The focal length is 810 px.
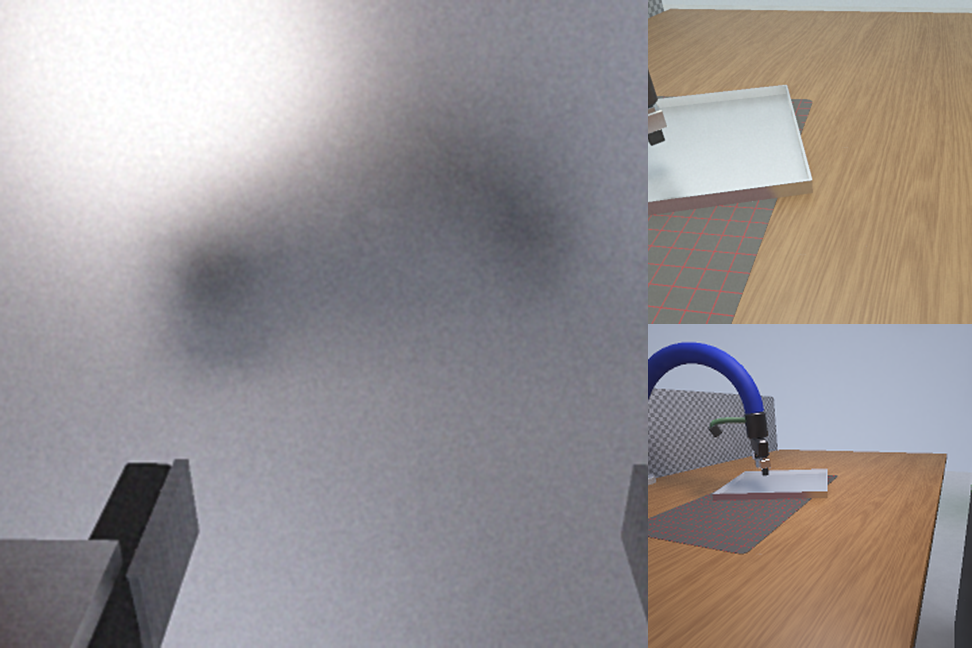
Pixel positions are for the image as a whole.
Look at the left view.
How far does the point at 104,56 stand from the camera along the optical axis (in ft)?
0.470

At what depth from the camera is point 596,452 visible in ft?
0.621

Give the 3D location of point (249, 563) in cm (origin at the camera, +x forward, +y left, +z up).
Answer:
(20.8, 1.9, -6.1)

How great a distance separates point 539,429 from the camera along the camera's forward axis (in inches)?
7.31

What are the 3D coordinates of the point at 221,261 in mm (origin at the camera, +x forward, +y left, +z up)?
(164, 20, 12)

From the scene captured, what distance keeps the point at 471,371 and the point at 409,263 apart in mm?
31

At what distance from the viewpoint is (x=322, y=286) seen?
0.166 metres

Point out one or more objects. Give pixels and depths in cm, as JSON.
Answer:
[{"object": "tray", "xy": [393, 299], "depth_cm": 16.8}]

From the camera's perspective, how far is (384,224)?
6.26 inches

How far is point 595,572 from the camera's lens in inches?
8.31

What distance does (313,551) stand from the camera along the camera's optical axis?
20.6 cm

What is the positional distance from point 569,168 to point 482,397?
5.6cm

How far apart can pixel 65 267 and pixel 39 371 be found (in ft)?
0.087

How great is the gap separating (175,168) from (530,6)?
70 millimetres

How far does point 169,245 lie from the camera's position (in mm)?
162
